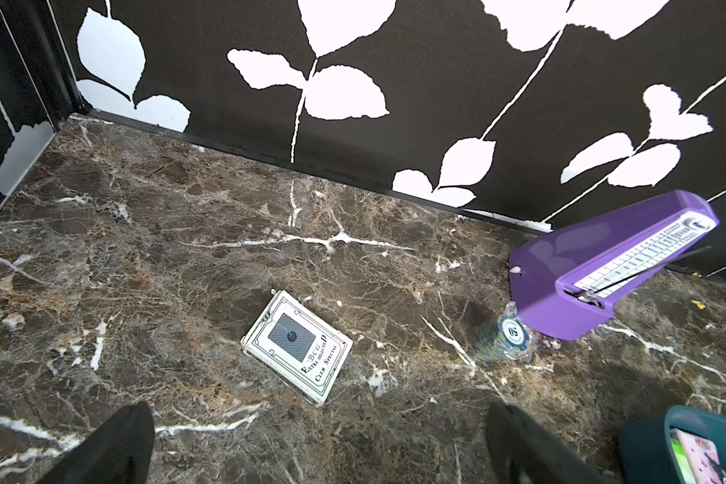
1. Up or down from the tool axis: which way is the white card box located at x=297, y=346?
down
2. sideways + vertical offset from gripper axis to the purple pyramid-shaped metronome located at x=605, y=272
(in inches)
right by 12.4 and down by 4.7
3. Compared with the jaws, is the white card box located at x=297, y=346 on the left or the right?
left
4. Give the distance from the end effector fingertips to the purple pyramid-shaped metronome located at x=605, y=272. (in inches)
16.6
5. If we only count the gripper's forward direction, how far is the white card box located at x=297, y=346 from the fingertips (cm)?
17.9
